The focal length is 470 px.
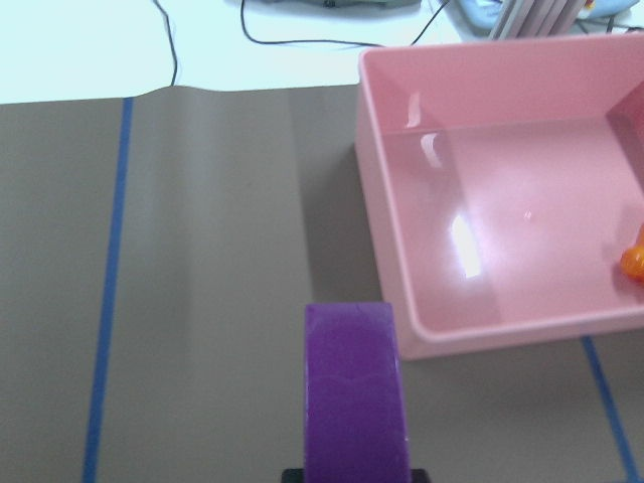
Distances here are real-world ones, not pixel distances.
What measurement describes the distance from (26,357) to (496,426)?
0.374 metres

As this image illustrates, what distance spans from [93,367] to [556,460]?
36.6cm

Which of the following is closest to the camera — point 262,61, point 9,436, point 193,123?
point 9,436

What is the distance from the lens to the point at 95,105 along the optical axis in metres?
0.481

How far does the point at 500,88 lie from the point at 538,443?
1.035 feet

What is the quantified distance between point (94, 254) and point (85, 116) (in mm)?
158

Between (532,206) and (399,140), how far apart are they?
0.144 metres

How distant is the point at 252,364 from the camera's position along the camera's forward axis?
376mm

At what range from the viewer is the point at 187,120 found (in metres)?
0.478

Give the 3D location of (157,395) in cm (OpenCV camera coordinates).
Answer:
(-12.8, 11.7, 36.2)

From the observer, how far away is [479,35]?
70.7 centimetres

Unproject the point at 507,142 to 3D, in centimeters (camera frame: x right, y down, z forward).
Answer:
(19.1, -10.5, 48.3)

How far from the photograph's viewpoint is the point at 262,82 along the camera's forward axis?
648 millimetres

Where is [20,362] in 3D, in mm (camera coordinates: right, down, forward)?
(-238, 94, 368)

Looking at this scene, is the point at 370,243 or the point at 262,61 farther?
the point at 262,61

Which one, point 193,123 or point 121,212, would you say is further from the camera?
point 193,123

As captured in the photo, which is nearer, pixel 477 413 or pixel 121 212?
pixel 477 413

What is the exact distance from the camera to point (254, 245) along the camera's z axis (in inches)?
16.60

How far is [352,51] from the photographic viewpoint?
2.237 feet

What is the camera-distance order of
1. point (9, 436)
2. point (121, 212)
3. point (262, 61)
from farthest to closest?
point (262, 61), point (121, 212), point (9, 436)

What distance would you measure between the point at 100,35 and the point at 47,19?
8.6 centimetres

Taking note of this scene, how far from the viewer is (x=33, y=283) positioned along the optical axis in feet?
1.301

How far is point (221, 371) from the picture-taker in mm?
372
